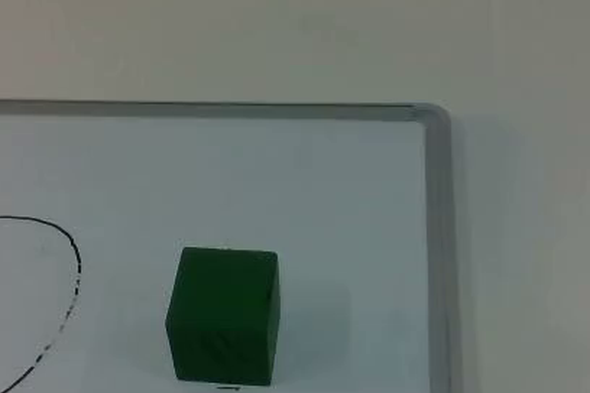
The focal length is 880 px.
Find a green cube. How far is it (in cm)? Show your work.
Location: (223, 312)
Edge pixels: (218, 381), (227, 250)
Apparent span = √((227 − 218)² + (381 − 250)²) = 131 px
Actual span ≈ 6.6 cm
Depth = focal length × actual span / apparent span = 880 × 6.6 / 131 = 44.3 cm
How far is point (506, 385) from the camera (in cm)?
44.2
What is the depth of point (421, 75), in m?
0.610
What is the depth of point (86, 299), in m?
0.490
